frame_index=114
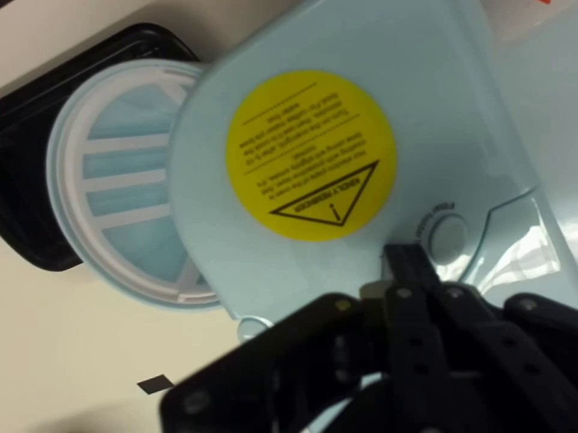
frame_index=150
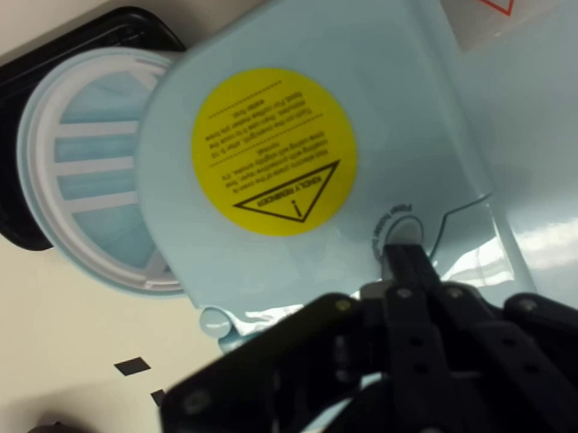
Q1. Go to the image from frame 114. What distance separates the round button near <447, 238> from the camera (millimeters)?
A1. The round button near <447, 238> sits about 169 mm away.

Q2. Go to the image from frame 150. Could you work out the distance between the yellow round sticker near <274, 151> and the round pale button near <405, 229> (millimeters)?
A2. approx 59 mm

